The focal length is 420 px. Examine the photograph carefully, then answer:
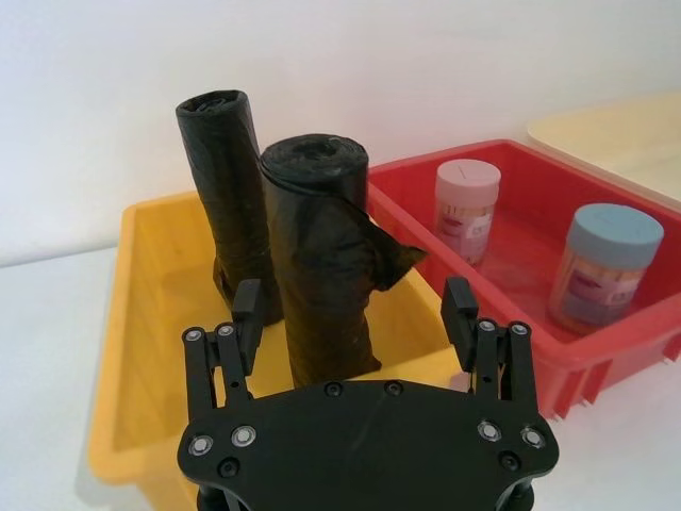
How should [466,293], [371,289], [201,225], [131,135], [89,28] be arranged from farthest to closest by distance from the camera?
[201,225], [131,135], [89,28], [371,289], [466,293]

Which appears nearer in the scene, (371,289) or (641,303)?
(371,289)

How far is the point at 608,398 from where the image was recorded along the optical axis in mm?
274

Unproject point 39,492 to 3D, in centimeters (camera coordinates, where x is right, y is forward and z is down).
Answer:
(-17.2, 23.7, 13.5)

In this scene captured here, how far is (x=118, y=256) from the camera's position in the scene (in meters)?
0.302

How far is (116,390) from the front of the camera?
0.200 m

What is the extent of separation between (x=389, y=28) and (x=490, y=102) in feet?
0.519

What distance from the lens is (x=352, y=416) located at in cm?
11.1

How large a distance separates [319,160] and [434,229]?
23.6 centimetres

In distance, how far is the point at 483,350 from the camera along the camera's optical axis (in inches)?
5.65

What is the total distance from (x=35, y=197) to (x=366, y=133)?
31.2cm

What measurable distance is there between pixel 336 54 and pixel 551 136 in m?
0.286

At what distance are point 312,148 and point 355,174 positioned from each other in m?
0.025

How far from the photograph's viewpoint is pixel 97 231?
0.395 meters

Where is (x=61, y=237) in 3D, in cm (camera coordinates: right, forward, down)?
(-26.0, 38.7, -1.8)

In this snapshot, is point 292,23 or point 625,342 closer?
point 625,342

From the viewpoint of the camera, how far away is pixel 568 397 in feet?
0.804

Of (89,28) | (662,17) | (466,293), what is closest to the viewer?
(466,293)

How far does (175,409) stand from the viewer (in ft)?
0.905

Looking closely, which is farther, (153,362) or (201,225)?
(201,225)

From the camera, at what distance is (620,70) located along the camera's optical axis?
1.733 ft

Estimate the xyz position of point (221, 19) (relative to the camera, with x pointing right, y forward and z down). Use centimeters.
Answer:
(-9.7, 33.9, -19.4)

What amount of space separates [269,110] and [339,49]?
3.42 inches
